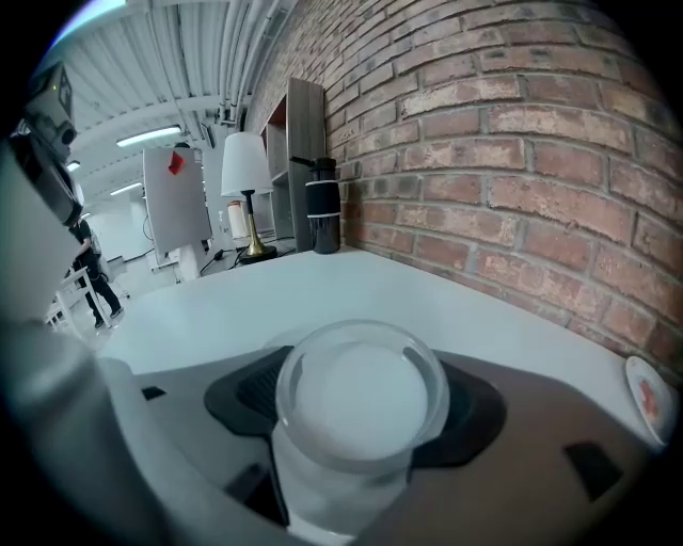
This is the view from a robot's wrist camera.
- Which is more close to camera, the spot at (492, 231) or the spot at (354, 220)? Format: JSON
- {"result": "spot at (492, 231)"}
- Between the spot at (323, 270) and the spot at (211, 333), how far is it? Report lengths in centimeters. Format: JSON
- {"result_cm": 23.4}
- Which one is less deep in the scene, the spot at (323, 270) or the spot at (289, 310)? Format: JSON
- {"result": "spot at (289, 310)"}
- does the camera sit more than 10 cm from the spot at (211, 333)
Format: JSON
- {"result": true}
- Find the distance between the spot at (335, 124) and the camera. Report lengths in centimeters. Format: JSON
- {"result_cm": 40.9}
- what depth is the spot at (450, 253) at
Report lengths in centimeters. Format: JSON
- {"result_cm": 26.8}
- Give an estimate of the distance between the spot at (450, 253) and the spot at (492, 231). Report lengths in centimeters. Format: JSON
- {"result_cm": 8.3}
